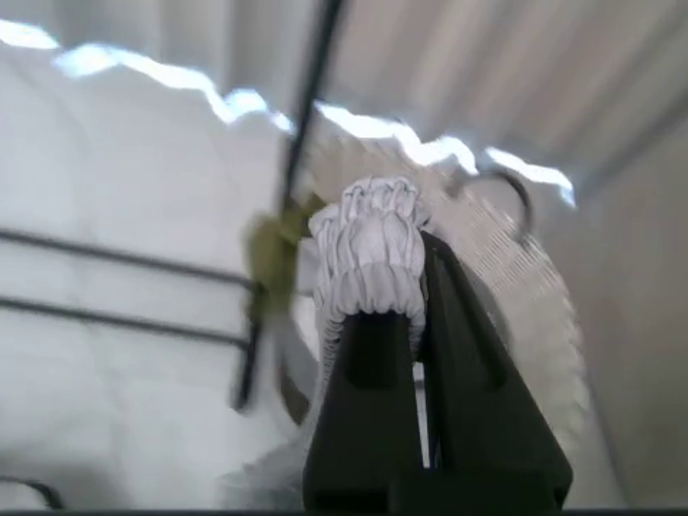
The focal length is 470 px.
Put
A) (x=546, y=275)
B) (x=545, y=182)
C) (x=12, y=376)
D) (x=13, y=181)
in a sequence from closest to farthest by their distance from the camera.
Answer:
(x=546, y=275), (x=12, y=376), (x=13, y=181), (x=545, y=182)

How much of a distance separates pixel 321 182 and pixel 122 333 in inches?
20.12

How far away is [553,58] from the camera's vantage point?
124.6 centimetres

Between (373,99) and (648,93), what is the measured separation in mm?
832

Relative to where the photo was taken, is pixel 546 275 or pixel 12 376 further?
pixel 12 376

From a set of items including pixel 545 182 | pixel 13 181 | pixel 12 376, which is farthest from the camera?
pixel 545 182

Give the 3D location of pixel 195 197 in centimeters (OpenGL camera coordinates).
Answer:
(-36.8, 15.0, -116.1)

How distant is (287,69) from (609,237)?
0.991 m

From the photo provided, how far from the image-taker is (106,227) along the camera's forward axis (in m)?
1.048

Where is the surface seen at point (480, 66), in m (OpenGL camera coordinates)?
(0.384, 0.537, -1.275)

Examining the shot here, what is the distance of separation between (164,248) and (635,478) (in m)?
1.183

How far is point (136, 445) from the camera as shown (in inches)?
32.56

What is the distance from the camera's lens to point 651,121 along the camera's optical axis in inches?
54.74

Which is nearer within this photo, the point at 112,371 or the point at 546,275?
the point at 546,275

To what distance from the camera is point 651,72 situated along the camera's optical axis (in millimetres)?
1279

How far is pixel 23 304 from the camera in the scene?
2.958 ft

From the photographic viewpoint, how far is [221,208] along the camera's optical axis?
3.816 ft

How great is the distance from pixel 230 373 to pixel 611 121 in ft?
4.475

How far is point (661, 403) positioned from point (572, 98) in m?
0.899

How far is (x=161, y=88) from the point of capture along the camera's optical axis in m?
1.317

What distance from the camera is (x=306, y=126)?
571 millimetres

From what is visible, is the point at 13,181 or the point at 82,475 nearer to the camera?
the point at 82,475

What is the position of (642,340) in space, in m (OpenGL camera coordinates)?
(0.709, -0.196, -1.052)
